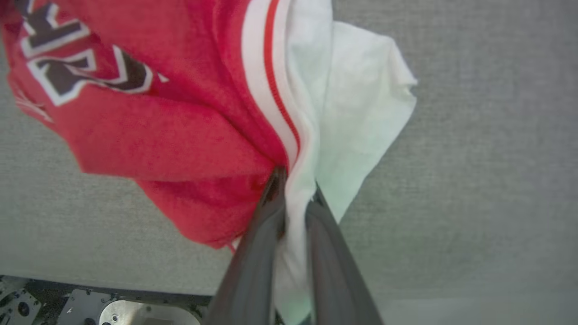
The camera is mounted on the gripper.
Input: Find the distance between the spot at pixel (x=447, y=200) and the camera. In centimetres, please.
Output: about 12.5 cm
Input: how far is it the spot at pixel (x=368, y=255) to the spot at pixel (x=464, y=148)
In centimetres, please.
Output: about 8.2 cm
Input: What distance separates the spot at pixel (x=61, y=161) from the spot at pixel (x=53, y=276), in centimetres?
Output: about 8.3 cm
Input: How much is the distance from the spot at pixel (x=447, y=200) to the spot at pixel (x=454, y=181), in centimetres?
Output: about 1.2 cm
